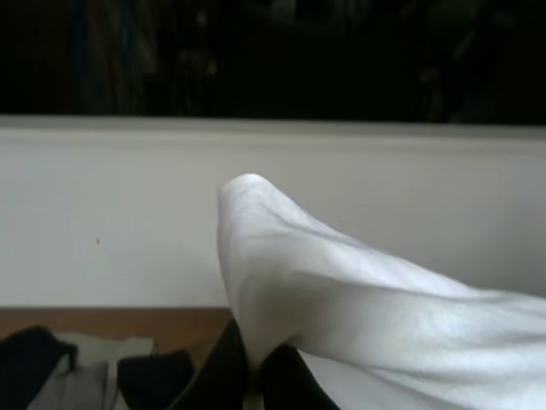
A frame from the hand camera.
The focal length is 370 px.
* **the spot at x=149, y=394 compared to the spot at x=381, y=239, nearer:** the spot at x=149, y=394
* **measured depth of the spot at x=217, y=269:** 699mm
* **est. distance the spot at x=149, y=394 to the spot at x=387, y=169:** 524mm
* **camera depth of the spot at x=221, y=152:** 574mm
